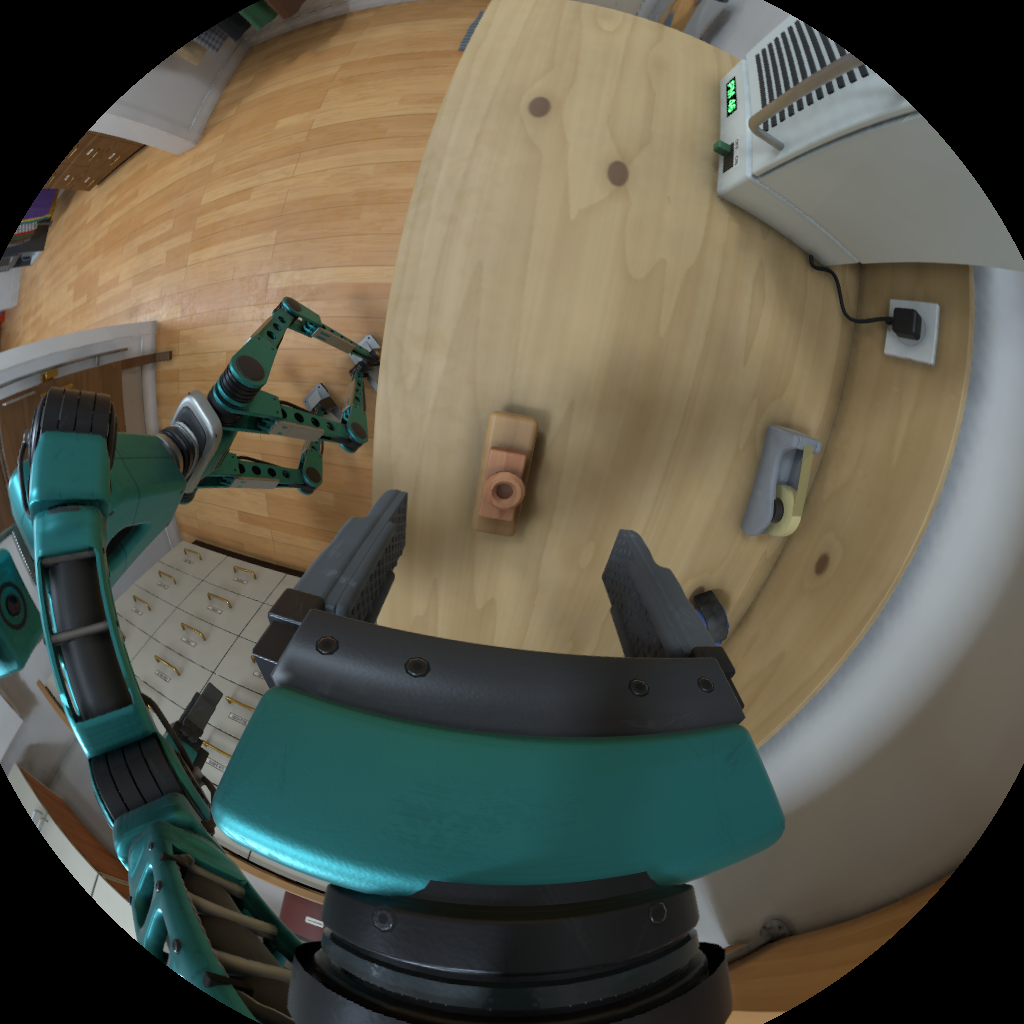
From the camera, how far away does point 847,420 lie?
0.30 meters

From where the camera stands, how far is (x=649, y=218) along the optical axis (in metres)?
0.24

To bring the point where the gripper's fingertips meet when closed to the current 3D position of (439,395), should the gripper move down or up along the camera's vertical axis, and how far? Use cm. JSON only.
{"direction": "up", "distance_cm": 13.1}

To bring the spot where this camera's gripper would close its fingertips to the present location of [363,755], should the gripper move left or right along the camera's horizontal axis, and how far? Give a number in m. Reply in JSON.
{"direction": "left", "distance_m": 0.021}

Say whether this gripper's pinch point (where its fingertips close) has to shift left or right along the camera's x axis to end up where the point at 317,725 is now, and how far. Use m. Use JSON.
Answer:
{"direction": "left", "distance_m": 0.029}

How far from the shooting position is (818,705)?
302 mm

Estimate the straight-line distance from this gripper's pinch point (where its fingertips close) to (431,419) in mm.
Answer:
237

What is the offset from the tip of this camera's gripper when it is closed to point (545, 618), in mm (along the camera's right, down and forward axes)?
(48, 139, 314)

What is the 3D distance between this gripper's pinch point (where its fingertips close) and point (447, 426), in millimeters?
231

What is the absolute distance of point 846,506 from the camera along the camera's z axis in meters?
0.30

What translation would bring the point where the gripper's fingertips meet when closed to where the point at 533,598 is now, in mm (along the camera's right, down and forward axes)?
(29, 104, 298)

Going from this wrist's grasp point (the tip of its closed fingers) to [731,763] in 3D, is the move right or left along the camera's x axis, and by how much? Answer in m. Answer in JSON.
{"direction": "right", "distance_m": 0.041}

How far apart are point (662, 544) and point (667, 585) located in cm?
33.3

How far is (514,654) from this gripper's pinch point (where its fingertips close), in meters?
0.09

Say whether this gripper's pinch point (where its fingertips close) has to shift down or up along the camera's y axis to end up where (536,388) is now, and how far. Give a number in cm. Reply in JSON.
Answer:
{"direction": "up", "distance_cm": 13.7}

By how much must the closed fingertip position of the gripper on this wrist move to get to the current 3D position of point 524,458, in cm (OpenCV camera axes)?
(1.2, -6.0, 15.7)

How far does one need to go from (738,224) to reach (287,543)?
1.90 metres

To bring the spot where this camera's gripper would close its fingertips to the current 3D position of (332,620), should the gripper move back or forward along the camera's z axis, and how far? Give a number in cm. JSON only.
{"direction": "back", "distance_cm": 9.3}

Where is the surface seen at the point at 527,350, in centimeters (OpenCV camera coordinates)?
(1.5, -16.0, 31.5)

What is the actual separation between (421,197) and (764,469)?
0.50 metres
